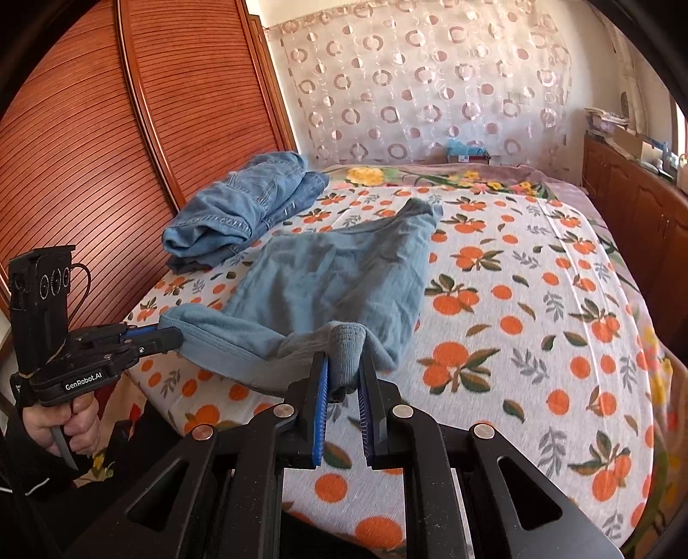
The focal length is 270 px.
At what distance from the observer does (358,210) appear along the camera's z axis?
412mm

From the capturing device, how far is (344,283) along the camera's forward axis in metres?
0.266

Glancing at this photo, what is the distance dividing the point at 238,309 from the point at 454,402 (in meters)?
0.222

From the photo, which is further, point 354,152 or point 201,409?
point 354,152

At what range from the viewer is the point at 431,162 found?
1.874m

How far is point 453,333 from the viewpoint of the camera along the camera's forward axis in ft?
0.670

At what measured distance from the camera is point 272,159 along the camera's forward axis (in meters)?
0.452

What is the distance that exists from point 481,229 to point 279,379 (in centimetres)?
29.7

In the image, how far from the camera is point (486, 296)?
0.733 feet

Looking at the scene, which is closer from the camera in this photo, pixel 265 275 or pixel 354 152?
pixel 265 275

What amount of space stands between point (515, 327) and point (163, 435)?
1.212 ft

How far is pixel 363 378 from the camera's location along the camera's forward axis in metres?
0.102

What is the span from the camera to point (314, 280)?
282 mm

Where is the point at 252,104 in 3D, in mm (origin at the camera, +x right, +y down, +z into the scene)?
(-447, -928, 1017)

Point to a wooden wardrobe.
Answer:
(86, 129)

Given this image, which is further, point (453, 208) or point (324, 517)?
point (453, 208)

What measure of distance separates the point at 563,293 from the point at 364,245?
22.8 centimetres

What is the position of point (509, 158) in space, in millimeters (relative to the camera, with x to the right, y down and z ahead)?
(1269, -1027, 1547)
